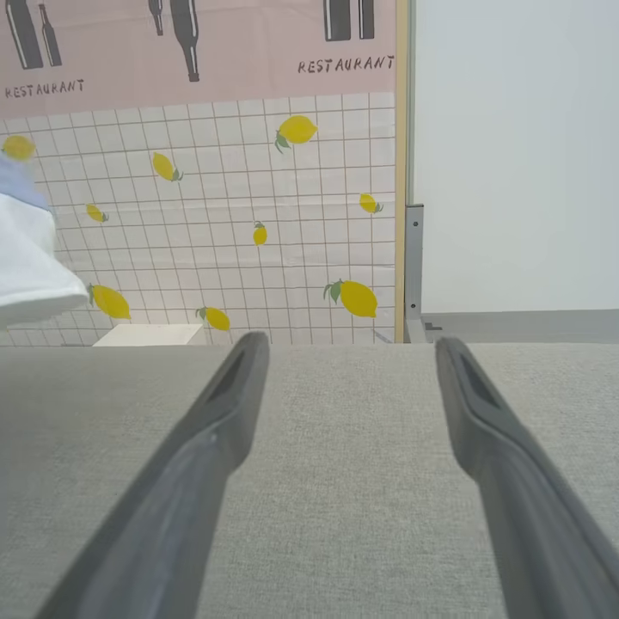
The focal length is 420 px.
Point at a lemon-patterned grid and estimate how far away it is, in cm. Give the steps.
Position in the image: (162, 246)
Opposite edges: (188, 105), (189, 321)
Apparent size = sqrt((189 - 188)^2 + (321 - 105)^2) = 216 px
Actual size: about 46.8 cm
Depth = focal length * actual size / apparent size = 420 * 46.8 / 216 = 91.0 cm
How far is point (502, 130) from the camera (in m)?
0.951
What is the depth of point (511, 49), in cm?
88.4
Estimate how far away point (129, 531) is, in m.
0.060
